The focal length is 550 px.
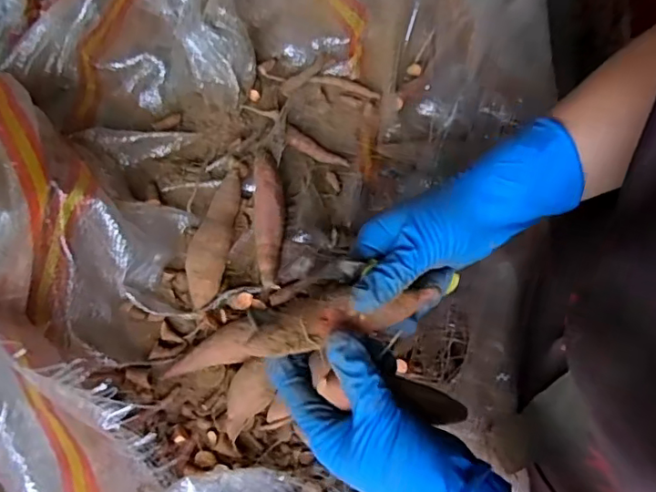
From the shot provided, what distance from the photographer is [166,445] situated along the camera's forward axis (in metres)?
0.416

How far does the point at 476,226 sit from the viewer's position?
339mm

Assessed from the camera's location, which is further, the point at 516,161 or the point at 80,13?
the point at 80,13

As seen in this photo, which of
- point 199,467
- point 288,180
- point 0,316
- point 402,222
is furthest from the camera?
point 288,180

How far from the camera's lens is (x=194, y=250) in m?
0.449

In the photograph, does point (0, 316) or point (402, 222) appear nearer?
point (402, 222)

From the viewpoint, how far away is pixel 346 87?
51.7 cm

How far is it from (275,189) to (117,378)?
200 millimetres

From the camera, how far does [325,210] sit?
1.605 feet

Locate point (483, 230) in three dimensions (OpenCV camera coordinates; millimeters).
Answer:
(97, -10, 343)

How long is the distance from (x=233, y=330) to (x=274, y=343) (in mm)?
127

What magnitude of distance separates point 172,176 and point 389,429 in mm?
301

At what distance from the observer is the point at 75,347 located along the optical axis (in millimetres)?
433

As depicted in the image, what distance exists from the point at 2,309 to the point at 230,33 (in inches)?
11.60

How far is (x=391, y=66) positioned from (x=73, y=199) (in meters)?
0.303

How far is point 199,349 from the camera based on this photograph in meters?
0.432

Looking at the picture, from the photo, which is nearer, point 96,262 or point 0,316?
point 0,316

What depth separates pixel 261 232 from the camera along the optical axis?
452mm

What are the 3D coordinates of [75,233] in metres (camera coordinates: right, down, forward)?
(-0.191, -0.009, 0.409)

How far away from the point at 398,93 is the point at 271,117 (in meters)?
0.118

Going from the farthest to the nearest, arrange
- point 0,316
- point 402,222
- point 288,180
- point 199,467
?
point 288,180 > point 199,467 > point 0,316 > point 402,222

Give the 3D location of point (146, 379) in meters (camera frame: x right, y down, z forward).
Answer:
(-0.145, 0.106, 0.433)

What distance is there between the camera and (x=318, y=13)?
1.778 feet
